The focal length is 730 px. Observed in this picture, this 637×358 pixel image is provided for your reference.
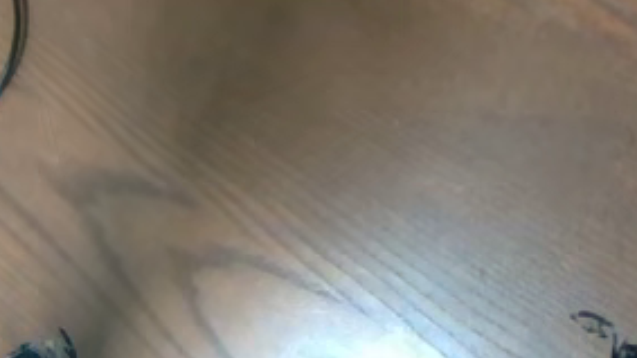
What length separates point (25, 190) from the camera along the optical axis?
0.487m

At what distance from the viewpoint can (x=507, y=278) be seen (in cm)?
36.7

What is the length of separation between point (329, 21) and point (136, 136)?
0.142 m

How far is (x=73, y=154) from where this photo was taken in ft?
1.555

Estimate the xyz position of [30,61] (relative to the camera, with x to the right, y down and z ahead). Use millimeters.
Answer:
(-196, -80, 493)

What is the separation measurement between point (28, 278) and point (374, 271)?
0.237 metres

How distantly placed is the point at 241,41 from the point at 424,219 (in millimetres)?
152

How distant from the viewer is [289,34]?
1.385ft

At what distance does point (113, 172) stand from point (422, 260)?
20.4cm

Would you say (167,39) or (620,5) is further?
(167,39)

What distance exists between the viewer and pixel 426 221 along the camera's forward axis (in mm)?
384

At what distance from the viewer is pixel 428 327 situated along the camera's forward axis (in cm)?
38.0

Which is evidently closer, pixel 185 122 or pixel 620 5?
pixel 620 5

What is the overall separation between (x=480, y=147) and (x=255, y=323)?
6.27 inches

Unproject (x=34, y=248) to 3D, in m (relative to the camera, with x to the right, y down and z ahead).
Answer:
(-0.186, 0.045, 0.479)

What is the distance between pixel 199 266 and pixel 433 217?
143 millimetres

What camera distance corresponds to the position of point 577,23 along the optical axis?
36.3 centimetres

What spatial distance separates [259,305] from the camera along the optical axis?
0.417 meters

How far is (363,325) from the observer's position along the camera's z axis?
0.393m

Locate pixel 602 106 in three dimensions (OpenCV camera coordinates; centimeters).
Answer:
(13.9, -3.5, 35.6)
